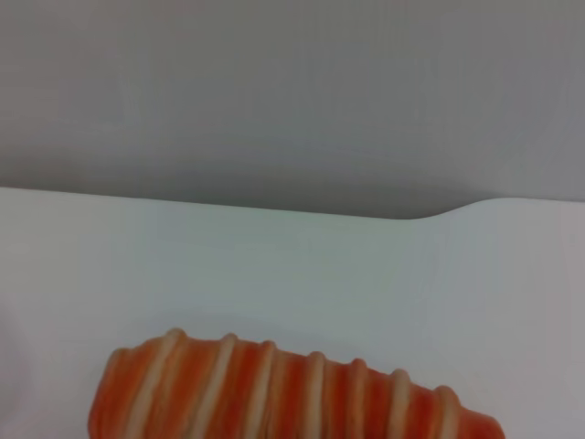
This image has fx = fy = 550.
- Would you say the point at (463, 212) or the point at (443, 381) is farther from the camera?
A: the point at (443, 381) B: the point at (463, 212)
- B
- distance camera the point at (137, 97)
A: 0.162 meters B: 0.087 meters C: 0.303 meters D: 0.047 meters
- C
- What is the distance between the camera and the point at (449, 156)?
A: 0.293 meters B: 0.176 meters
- A
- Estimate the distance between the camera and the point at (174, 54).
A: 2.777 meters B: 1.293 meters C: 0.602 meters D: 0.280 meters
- D
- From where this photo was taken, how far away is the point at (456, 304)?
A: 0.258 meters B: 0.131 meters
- A
